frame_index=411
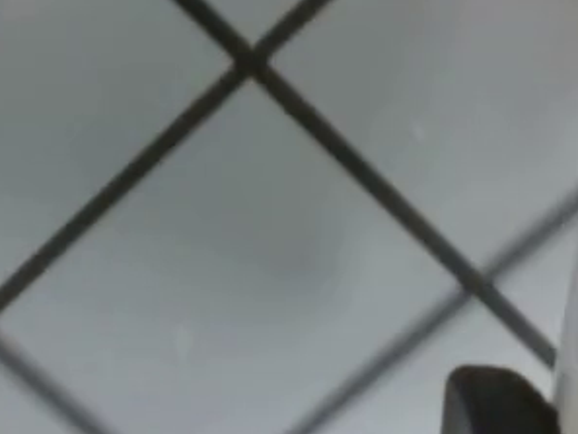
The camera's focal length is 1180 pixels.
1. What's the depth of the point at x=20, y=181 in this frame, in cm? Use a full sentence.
By my estimate, the point at x=20, y=181 is 14.2 centimeters from the camera.
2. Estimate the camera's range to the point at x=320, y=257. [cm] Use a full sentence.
The point at x=320, y=257 has a depth from the camera of 14.7 centimeters.
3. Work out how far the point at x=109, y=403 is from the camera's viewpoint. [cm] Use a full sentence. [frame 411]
The estimated depth of the point at x=109, y=403 from the camera is 15.2 centimeters.
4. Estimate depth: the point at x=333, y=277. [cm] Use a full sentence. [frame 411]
The point at x=333, y=277 appears at a camera distance of 14.8 centimeters.
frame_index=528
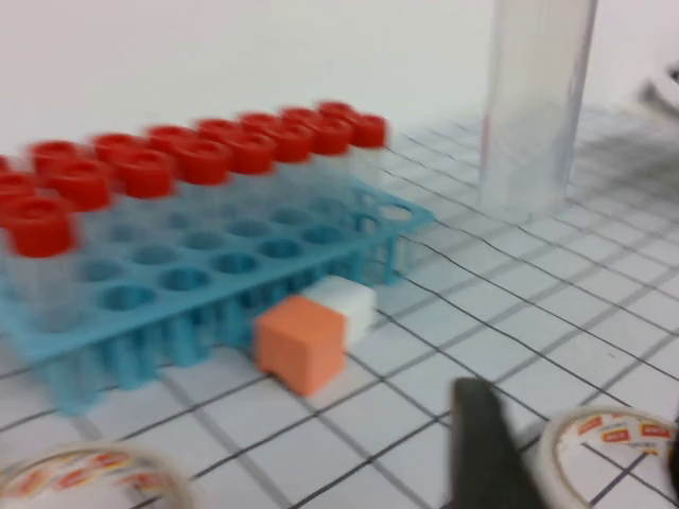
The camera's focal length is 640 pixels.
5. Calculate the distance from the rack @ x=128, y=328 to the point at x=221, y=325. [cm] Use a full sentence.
The Euclidean distance from the rack @ x=128, y=328 to the point at x=221, y=325 measures 7.1 centimeters.
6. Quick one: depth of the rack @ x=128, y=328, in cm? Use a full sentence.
The rack @ x=128, y=328 appears at a camera distance of 31.0 centimeters.
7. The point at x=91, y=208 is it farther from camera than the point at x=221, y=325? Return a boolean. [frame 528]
False
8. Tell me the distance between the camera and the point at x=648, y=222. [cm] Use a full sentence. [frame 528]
Looking through the camera, the point at x=648, y=222 is about 60.8 centimeters away.
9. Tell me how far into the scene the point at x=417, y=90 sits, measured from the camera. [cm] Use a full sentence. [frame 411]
Measured from the camera, the point at x=417, y=90 is 14.1 centimeters away.
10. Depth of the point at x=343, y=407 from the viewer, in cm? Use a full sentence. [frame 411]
The point at x=343, y=407 appears at a camera distance of 15.4 centimeters.
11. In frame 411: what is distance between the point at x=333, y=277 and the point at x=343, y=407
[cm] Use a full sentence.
The straight-line distance between the point at x=333, y=277 and the point at x=343, y=407 is 1.8 centimeters.
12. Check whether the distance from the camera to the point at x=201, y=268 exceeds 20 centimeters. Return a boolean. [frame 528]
True
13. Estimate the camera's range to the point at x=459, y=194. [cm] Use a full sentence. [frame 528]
By my estimate, the point at x=459, y=194 is 63.6 centimeters from the camera.
